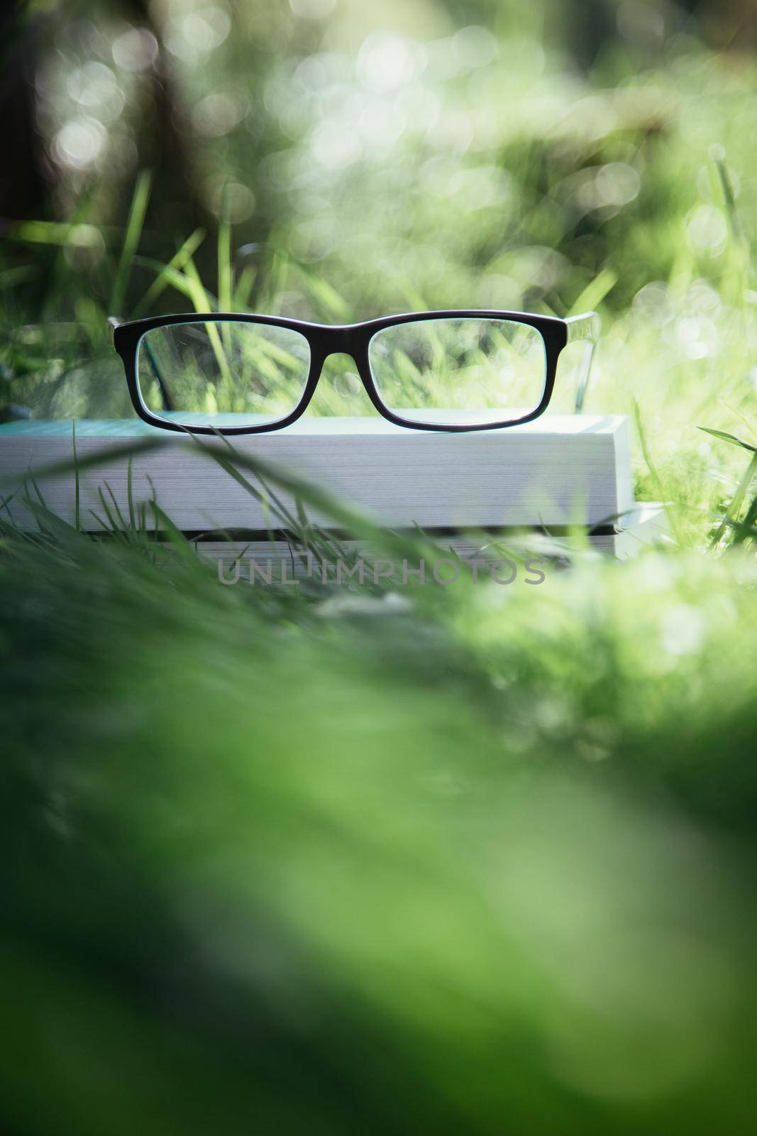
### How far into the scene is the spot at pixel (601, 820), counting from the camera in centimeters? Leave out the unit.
13.7

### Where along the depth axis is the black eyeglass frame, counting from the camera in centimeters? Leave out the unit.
29.2

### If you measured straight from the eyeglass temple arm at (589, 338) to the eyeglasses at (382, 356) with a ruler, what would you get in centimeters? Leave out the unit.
7.3

